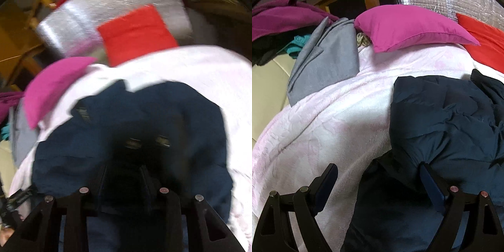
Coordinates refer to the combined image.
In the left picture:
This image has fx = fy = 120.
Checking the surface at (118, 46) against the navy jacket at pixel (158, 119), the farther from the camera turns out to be the surface at (118, 46).
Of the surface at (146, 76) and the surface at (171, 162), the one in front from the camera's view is the surface at (171, 162).
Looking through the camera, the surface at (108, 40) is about 553mm away.
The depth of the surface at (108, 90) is 276mm.
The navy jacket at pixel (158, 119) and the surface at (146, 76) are 213mm apart.
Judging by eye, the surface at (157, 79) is 305mm from the camera.
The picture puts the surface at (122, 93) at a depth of 266mm.
